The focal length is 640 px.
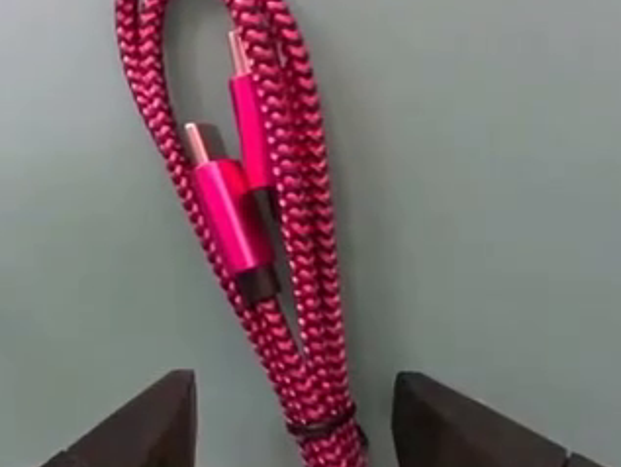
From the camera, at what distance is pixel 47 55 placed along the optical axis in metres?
0.116

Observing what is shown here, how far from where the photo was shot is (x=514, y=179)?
106 millimetres

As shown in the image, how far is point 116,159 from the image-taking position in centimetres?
11.8

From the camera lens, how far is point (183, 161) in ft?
0.350

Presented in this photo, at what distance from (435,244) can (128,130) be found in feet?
0.193

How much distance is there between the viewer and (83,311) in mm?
126

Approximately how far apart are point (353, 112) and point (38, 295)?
7.4cm

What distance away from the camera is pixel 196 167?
0.106 meters

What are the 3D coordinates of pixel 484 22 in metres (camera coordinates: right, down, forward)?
(0.026, -0.032, 0.102)

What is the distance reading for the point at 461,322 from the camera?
0.112m

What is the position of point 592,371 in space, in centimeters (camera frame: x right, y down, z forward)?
(4.7, 2.3, 11.0)

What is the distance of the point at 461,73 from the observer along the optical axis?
0.104 meters

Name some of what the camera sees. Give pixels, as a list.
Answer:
- magenta-pink cable (265,203)

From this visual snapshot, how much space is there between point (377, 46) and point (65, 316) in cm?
8.0

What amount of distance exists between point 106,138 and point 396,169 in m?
0.053
